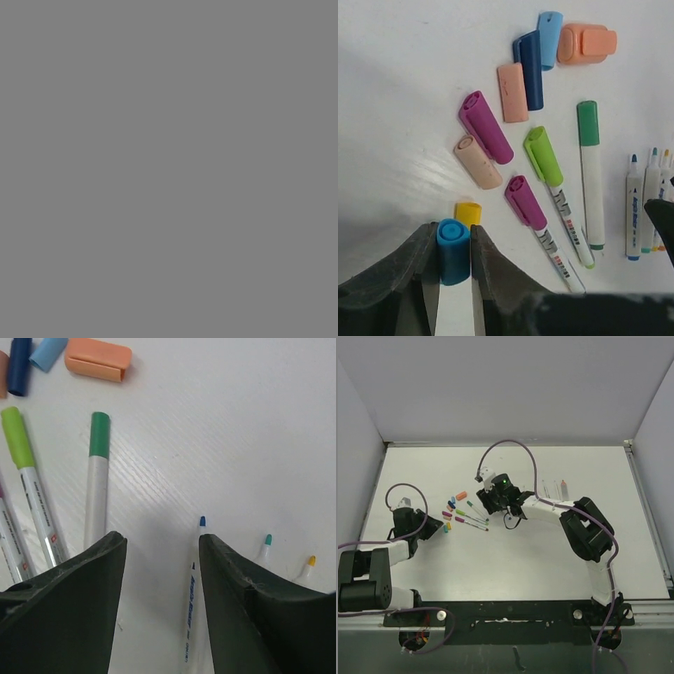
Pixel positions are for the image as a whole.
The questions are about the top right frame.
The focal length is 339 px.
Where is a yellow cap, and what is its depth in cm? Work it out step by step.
Position in the image: (467, 213)
Endpoints: (454, 214), (481, 214)
Size in the image = 481 − 454 = 27 px
Actual size ≈ 1.4 cm
Depth = focal length × actual size ÷ size in the image = 339 × 1.4 ÷ 27 = 17.6 cm
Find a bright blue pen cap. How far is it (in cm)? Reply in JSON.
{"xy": [454, 252], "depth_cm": 13.0}
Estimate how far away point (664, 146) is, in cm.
35.8
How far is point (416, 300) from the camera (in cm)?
9.6
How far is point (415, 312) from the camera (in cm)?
9.3
